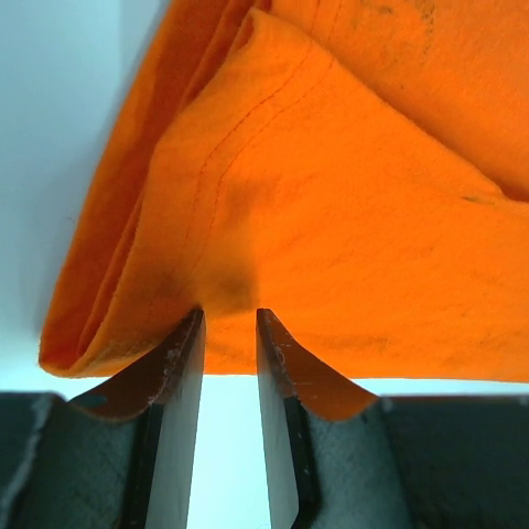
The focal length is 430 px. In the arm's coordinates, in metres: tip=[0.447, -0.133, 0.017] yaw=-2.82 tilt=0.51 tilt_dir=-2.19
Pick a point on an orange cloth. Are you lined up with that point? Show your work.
Orange cloth: at (356, 168)
Where the gripper would land: (221, 310)
Gap right in the picture: about 0.045 m
Gap up in the picture: about 0.046 m
Picture right, in the arm's axes = (cos(yaw), sin(yaw)) = (cos(-2.82), sin(-2.82)) = (-0.949, -0.316)
Picture up, in the arm's axes = (-sin(yaw), cos(yaw)) = (0.316, -0.949)
Move = gap right * picture right + gap up * picture up = 0.045 * (-0.949, -0.316) + 0.046 * (0.316, -0.949) = (-0.028, -0.058) m
Goal = tip + move = (0.447, -0.133) + (-0.028, -0.058) = (0.419, -0.191) m
Length of the move = sqrt((-0.028)^2 + (-0.058)^2) = 0.064 m
Lined up (within 0.02 m)? 0.064 >= 0.02, so no
